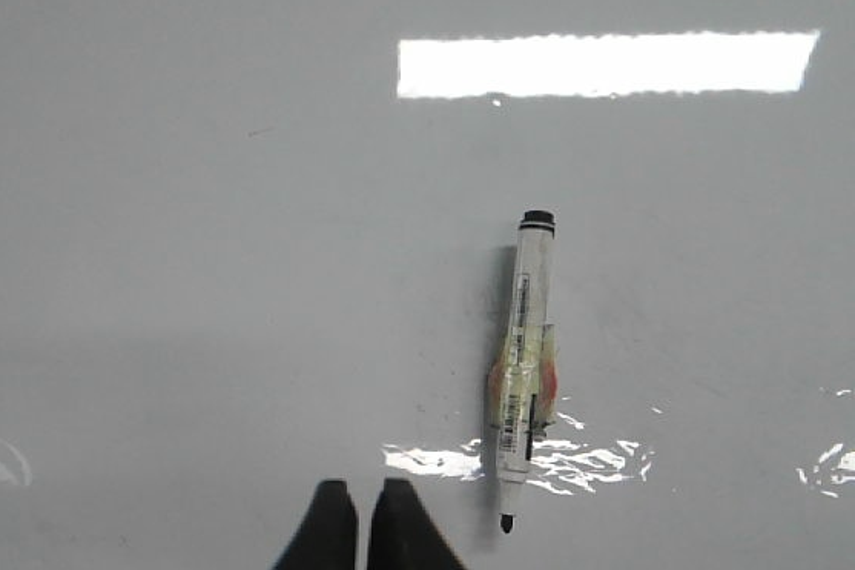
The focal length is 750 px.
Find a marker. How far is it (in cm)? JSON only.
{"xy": [522, 377], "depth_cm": 31.5}
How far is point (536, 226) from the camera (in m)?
0.320
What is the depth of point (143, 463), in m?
0.333
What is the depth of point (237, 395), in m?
0.338
